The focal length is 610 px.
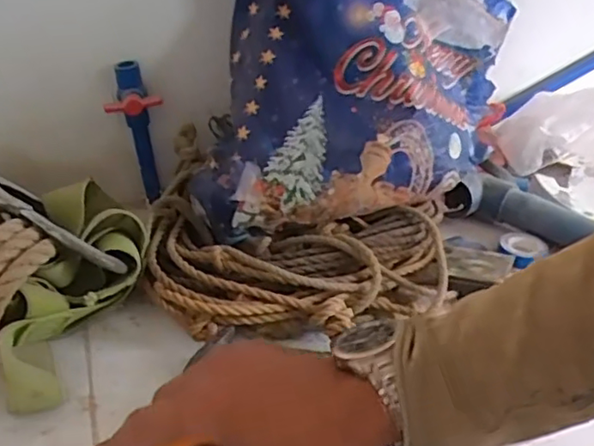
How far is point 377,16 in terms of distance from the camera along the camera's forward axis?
607 mm

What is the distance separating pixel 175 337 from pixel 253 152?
7.74 inches

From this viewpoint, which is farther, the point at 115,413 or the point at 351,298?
the point at 351,298

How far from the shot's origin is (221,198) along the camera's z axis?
2.003ft

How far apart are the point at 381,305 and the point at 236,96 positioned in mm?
259

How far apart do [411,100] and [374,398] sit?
38.0cm

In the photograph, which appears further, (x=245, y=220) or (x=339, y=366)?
(x=245, y=220)

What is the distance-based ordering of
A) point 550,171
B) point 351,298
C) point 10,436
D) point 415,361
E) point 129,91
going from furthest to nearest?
1. point 550,171
2. point 129,91
3. point 351,298
4. point 10,436
5. point 415,361

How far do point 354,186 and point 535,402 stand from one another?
1.107ft

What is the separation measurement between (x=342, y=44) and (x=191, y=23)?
17.5 centimetres

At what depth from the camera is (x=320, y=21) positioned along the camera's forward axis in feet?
2.014

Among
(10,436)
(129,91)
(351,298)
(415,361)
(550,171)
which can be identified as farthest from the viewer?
(550,171)

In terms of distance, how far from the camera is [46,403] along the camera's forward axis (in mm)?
494

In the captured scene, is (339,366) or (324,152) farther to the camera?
(324,152)

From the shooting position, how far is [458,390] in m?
0.321

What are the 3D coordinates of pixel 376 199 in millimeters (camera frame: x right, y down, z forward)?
(83, -24, 652)

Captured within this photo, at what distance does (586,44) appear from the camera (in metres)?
1.104

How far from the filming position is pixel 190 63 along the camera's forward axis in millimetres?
724

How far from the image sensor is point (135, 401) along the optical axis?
518 millimetres

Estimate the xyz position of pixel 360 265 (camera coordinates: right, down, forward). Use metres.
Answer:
(0.064, 0.043, 0.623)

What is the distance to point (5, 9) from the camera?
0.660m

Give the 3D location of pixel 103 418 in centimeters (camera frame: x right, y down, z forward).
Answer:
(-16.3, 16.5, 50.3)

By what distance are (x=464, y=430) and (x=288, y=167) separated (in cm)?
34.2
